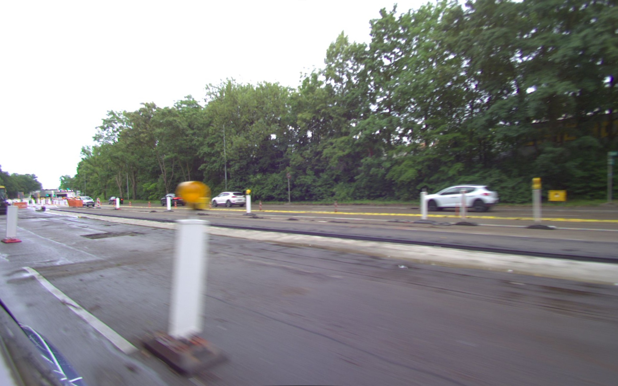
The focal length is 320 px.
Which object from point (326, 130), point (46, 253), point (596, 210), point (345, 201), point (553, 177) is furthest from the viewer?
point (326, 130)

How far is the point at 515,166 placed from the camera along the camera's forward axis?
891 inches

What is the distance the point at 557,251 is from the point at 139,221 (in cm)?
2004

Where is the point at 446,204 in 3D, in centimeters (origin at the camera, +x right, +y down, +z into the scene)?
(847, 74, 1906)

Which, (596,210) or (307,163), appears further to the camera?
(307,163)

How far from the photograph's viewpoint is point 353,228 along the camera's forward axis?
452 inches

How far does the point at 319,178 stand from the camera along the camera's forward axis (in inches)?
1317

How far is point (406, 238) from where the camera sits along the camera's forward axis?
9.06 m

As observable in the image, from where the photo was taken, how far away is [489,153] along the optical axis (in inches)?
998

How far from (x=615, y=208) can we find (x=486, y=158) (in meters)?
9.93

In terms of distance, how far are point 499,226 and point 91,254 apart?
12353 mm

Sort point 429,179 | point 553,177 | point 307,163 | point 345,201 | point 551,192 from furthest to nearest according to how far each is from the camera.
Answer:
point 307,163 → point 345,201 → point 429,179 → point 553,177 → point 551,192

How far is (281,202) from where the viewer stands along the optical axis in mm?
33491

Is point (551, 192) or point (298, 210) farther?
point (298, 210)

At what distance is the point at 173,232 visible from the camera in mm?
13505

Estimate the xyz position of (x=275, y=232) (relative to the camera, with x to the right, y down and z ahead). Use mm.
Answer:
(-1070, 1484, 11986)

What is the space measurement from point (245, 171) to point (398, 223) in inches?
1127

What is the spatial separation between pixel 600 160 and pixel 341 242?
18.6 meters

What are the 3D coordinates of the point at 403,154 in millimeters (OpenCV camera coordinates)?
(7912, -2917, 25642)

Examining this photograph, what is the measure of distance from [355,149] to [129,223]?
19.6m

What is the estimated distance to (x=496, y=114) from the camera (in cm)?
1960

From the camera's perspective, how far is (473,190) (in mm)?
18292

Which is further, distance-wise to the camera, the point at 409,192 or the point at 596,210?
the point at 409,192
